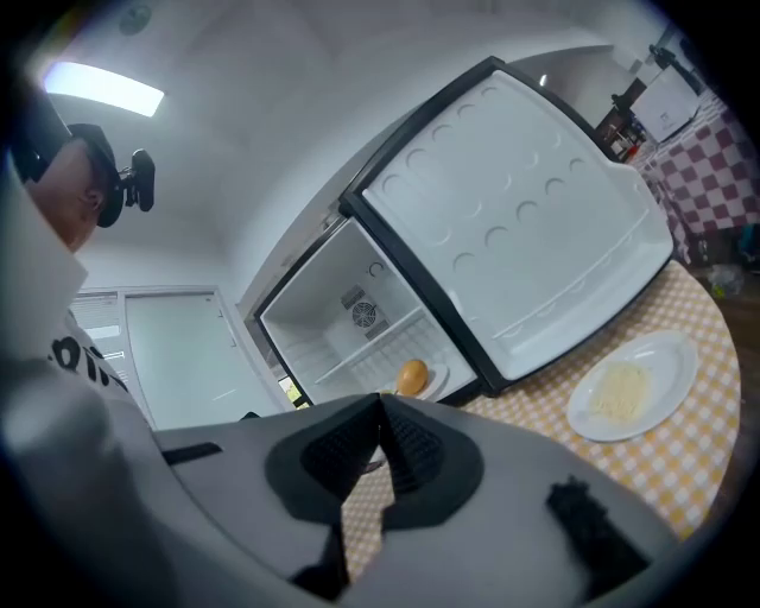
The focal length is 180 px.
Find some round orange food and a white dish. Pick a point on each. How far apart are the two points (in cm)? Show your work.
Round orange food: at (412, 378), depth ≈ 38.3 cm
White dish: at (439, 381), depth ≈ 37.5 cm
Difference in the image plane ≈ 6.2 cm
Depth difference = 38.3 - 37.5 = 0.8 cm
Straight-line distance = √(difference in the image plane² + depth difference²) = √(6.2² + 0.8²) = 6.3 cm
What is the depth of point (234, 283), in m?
1.654
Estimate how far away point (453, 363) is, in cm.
41.3
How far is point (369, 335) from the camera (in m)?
0.581
